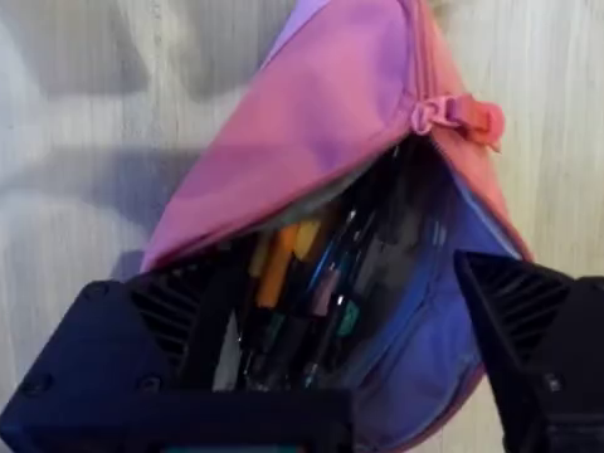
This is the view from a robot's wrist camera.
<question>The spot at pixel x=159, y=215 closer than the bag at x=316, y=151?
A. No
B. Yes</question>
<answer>A.</answer>
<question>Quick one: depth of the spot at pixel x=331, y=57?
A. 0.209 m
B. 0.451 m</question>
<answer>A.</answer>
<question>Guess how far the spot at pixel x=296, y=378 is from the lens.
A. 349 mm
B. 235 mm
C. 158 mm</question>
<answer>B.</answer>
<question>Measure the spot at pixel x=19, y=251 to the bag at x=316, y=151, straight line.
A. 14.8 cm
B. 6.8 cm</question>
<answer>A.</answer>
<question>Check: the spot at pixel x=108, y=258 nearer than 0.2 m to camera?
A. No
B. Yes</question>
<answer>A.</answer>
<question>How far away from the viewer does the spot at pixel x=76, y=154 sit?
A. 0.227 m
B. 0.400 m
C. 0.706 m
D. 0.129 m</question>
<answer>A.</answer>
